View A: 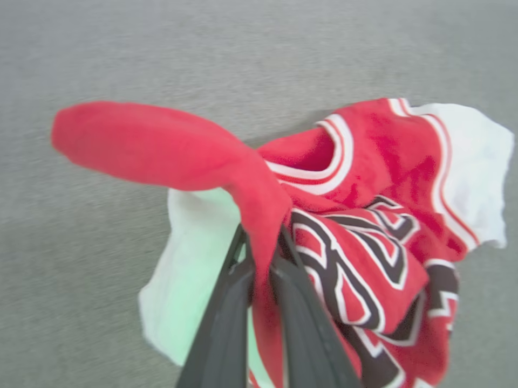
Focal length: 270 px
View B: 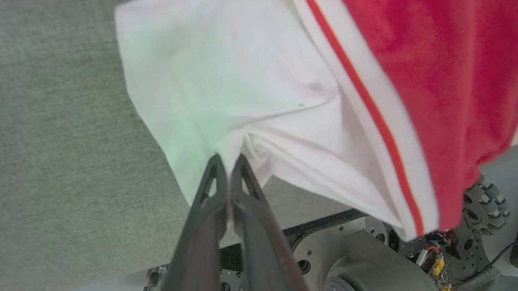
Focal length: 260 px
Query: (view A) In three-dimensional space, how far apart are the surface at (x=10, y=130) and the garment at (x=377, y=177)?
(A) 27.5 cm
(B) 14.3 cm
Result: A
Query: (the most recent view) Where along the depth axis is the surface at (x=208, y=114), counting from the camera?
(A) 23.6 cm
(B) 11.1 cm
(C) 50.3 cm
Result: B
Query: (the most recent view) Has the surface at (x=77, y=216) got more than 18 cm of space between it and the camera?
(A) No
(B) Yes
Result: A
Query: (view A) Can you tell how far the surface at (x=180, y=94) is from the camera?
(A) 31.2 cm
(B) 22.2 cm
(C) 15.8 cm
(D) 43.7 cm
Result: B
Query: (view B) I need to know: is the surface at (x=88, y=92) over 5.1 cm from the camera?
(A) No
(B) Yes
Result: B
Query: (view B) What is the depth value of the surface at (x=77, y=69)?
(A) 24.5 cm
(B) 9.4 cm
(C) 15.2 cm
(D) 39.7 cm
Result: B
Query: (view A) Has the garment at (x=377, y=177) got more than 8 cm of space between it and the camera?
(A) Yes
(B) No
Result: A
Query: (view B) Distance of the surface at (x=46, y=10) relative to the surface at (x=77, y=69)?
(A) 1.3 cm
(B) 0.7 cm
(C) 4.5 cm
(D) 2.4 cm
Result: D
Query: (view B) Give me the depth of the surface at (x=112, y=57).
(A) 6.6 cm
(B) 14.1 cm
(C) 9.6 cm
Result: C
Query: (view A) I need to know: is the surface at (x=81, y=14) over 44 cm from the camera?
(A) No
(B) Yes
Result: A
